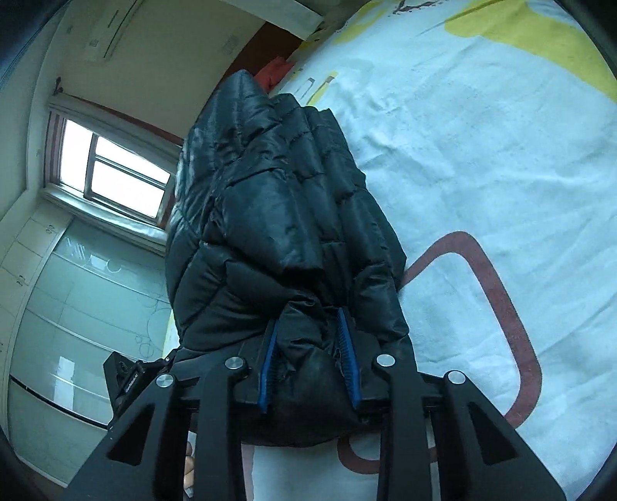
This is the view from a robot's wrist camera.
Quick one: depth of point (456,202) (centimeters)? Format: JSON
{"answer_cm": 9.8}
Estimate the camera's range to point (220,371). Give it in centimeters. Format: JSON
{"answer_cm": 6.7}
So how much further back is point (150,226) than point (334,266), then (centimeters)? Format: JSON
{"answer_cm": 213.6}
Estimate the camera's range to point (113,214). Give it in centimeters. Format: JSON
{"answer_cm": 198.5}
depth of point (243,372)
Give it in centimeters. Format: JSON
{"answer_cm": 7.0}
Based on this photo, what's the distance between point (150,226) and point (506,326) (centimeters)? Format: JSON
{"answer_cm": 292.2}
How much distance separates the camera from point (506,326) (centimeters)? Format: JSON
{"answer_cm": 6.3}
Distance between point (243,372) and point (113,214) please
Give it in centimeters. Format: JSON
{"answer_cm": 299.7}
